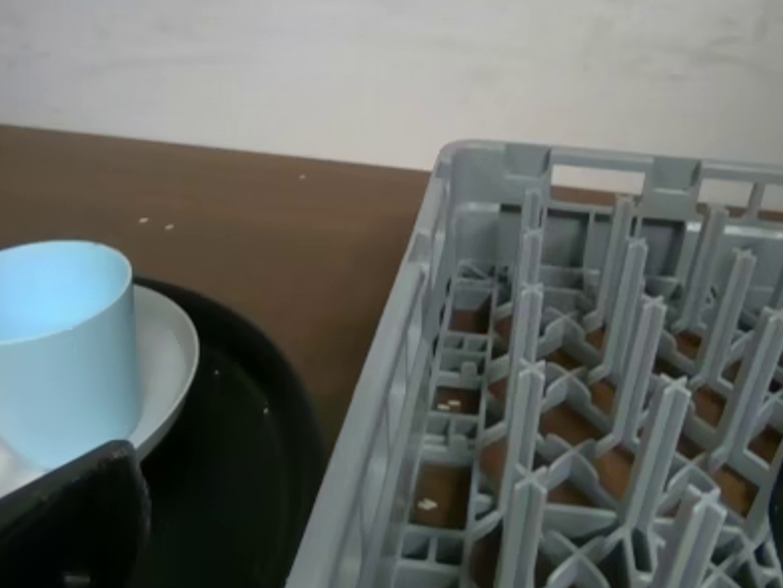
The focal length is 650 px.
Operator: Hit the blue cup from its right side, as seen in the image: would it move toward the picture's middle?
Robot: no
Operator: Turning the camera which way, right or left, would fail to move the blue cup toward the centre of the frame?
Robot: right
